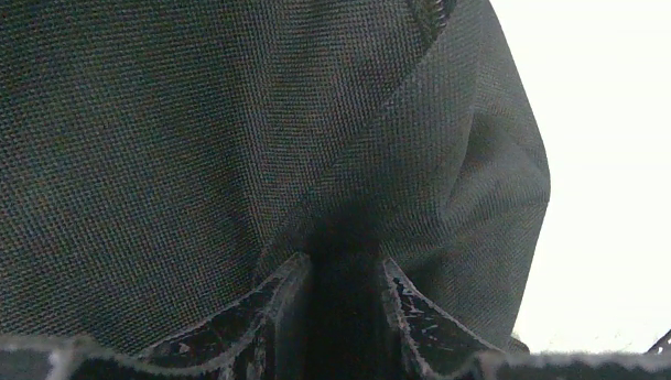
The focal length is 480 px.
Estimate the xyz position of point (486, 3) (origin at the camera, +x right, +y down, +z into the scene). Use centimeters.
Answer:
(5.0, -6.1, 15.6)

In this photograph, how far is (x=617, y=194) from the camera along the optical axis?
0.207 meters

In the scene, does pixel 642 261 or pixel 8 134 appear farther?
pixel 642 261

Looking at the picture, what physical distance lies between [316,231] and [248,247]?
2.0cm

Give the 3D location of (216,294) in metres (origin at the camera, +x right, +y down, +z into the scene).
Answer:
(-0.034, 0.030, 0.137)

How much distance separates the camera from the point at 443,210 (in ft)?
0.460

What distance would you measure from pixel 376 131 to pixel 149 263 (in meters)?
0.070

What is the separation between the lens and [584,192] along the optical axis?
0.200 metres

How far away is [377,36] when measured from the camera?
0.435ft

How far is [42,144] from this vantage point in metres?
0.114

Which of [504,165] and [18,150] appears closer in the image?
[18,150]

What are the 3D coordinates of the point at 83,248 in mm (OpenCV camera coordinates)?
(-63, 15, 122)

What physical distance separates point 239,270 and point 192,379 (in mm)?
92

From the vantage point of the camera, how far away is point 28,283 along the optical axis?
117mm

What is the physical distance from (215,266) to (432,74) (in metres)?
0.081

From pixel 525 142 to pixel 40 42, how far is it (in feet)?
0.461

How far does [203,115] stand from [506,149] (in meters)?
0.095

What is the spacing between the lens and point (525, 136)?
0.160 m

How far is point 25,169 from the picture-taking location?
0.370ft

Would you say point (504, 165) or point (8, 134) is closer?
point (8, 134)

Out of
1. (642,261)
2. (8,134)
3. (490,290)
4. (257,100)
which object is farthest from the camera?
(642,261)

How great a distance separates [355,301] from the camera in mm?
142

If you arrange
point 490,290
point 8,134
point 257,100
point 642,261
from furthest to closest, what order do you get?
point 642,261 → point 490,290 → point 257,100 → point 8,134
